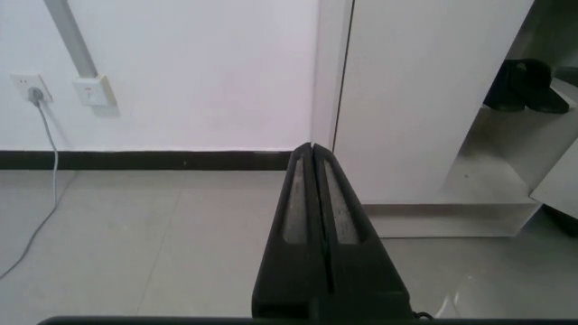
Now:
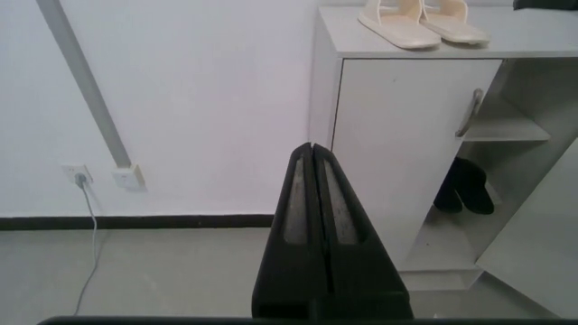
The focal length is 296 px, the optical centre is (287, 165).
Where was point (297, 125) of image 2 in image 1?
[302, 15]
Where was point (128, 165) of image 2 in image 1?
[93, 75]
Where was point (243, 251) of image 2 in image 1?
[235, 194]
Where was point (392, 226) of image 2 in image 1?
[430, 120]
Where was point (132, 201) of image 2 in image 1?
[101, 131]
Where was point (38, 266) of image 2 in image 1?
out of view
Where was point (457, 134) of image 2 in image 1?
out of view
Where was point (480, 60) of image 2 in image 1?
out of view
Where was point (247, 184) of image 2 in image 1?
[241, 107]
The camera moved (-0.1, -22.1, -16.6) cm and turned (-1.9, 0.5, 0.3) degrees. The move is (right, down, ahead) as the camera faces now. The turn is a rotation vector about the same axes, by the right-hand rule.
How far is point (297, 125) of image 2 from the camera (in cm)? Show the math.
In image 1: (302, 15)
Lens distortion: small
Corrected for the turn = (302, 15) rotated by (1.9, -0.5, -0.3) degrees = (299, 2)
Disparity in y = 2 − 125 = -123 px
Pixels from centre = 2 − 165 = -163 px
Depth = (focal length × move down − pixels from centre × move ahead) ÷ disparity = (296 × (-22.1) − (-163) × (-16.6)) ÷ (-123) = (-6541.6 − 2705.8) ÷ (-123) = -9247.4 ÷ (-123) = 75.2 cm
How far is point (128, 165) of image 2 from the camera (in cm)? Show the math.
In image 1: (93, 75)
Lens distortion: small
Corrected for the turn = (93, 75) rotated by (1.9, -0.5, -0.3) degrees = (87, 65)
Disparity in y = 65 − 165 = -100 px
Pixels from centre = 65 − 165 = -100 px
Depth = (focal length × move down − pixels from centre × move ahead) ÷ disparity = (296 × (-22.1) − (-100) × (-16.6)) ÷ (-100) = (-6541.6 − 1660) ÷ (-100) = -8201.6 ÷ (-100) = 82.0 cm
